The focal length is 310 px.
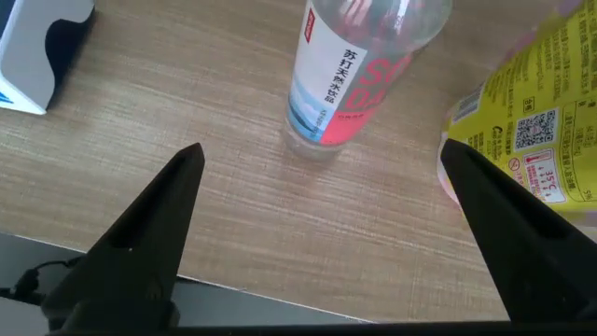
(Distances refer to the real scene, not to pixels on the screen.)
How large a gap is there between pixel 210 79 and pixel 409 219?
21.1 cm

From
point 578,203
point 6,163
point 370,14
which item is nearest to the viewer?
point 370,14

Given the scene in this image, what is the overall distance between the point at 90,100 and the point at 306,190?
0.632ft

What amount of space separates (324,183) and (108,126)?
18.1 centimetres

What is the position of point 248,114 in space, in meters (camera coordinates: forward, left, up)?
(0.262, 0.043, 0.045)

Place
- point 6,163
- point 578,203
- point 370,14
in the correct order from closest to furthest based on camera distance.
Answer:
point 370,14
point 578,203
point 6,163

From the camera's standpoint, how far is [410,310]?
0.234 metres

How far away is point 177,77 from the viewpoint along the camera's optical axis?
262 mm

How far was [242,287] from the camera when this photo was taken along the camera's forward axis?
0.224 metres

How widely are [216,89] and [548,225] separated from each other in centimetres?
24.5

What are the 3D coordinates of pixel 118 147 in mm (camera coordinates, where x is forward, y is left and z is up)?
(239, 143, 14)

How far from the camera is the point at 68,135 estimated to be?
236mm

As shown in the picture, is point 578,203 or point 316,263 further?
point 316,263

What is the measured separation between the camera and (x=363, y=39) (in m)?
0.126

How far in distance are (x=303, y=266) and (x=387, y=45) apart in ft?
0.558

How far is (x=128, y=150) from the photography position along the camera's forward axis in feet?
0.786

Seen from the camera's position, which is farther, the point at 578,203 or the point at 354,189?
the point at 354,189

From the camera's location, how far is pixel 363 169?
0.862 ft

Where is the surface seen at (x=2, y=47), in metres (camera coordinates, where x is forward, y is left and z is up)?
(0.192, 0.190, 0.076)

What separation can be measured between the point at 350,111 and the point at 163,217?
0.398 feet

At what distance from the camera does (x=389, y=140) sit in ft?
0.899

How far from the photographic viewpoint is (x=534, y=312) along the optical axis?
0.074 m

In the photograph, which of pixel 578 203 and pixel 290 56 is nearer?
pixel 578 203
